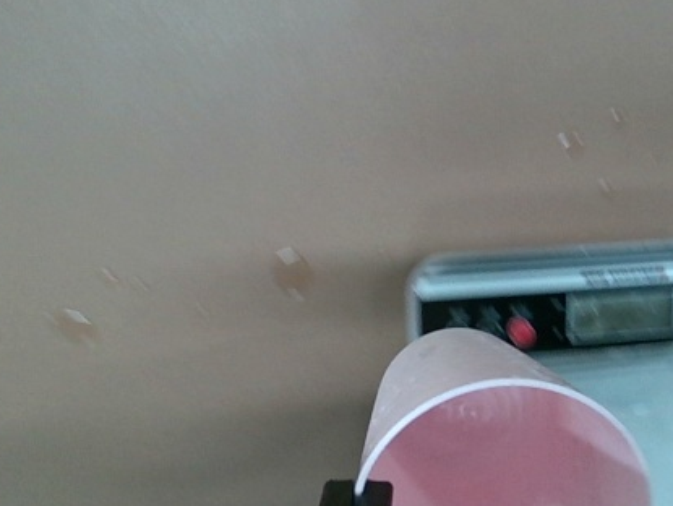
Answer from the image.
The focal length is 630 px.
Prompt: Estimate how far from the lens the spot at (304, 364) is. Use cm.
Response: 31.3 cm

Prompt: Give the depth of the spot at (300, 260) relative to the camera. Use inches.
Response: 11.9 in

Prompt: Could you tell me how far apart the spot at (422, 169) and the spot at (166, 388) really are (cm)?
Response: 16.4 cm

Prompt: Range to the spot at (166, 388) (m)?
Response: 0.315 m

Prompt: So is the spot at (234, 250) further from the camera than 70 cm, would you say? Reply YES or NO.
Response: NO

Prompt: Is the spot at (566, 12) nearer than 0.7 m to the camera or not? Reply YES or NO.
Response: YES

